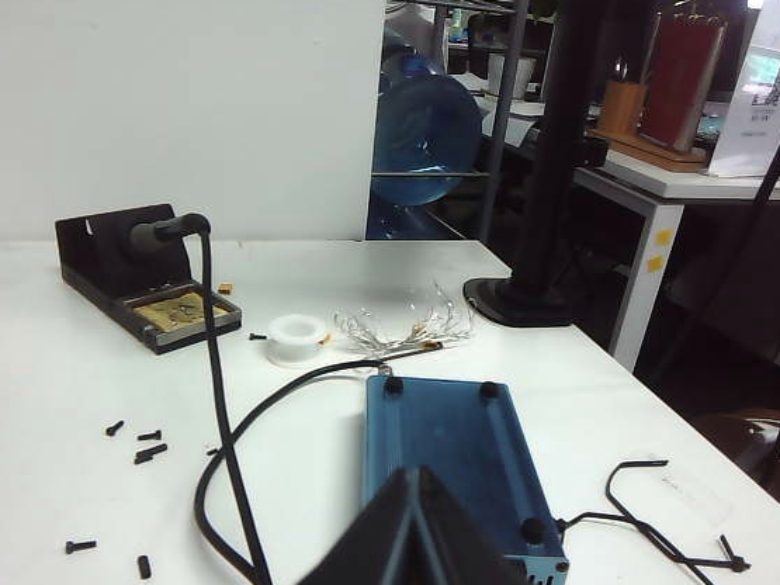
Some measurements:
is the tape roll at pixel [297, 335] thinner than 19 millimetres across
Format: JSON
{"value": false}

